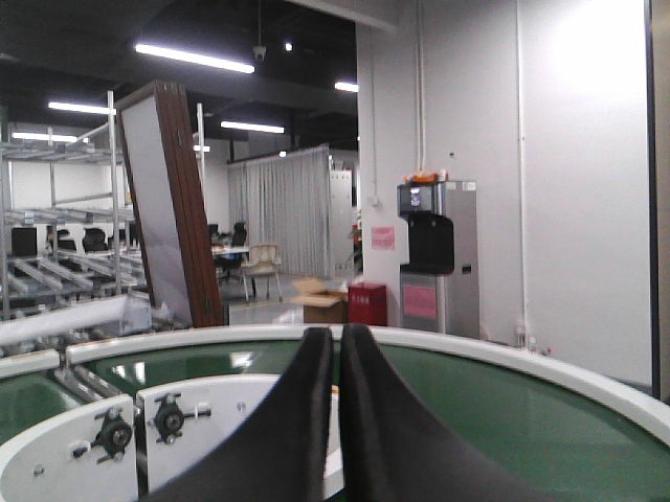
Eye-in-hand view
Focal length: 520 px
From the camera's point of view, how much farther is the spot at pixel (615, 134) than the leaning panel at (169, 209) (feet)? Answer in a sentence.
Along the depth axis, the spot at pixel (615, 134) lies beyond the leaning panel at (169, 209) by 3.8 feet.
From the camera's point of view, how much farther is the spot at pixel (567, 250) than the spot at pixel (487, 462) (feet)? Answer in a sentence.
Along the depth axis, the spot at pixel (567, 250) lies beyond the spot at pixel (487, 462) by 11.4 feet.
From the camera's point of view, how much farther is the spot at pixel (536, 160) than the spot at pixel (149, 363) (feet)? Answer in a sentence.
Along the depth axis, the spot at pixel (536, 160) lies beyond the spot at pixel (149, 363) by 7.0 feet.
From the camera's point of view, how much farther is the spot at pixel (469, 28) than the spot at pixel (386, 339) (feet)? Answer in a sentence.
Along the depth axis, the spot at pixel (469, 28) lies beyond the spot at pixel (386, 339) by 7.7 feet.
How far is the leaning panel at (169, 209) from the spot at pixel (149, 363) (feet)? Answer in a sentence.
distance from the leaning panel at (169, 209) to the spot at pixel (149, 363) is roughly 2.6 feet
